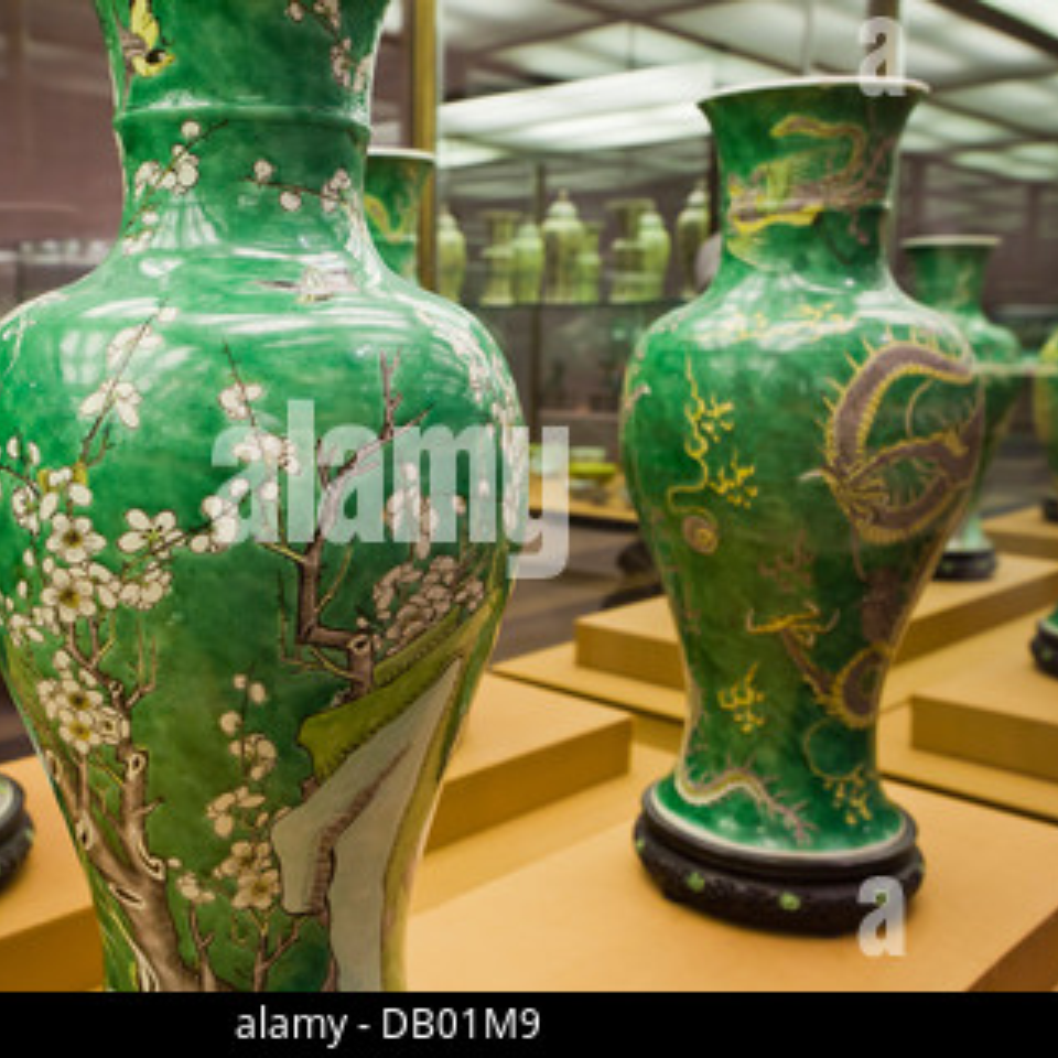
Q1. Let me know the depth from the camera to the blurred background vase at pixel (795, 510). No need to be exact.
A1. 108 cm

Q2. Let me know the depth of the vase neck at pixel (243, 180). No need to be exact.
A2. 84 cm

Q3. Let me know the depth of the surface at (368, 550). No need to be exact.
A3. 80 cm

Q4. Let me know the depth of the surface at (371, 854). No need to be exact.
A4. 86 cm

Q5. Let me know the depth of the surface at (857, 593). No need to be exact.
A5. 110 cm

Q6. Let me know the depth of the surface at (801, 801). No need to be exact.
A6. 114 cm

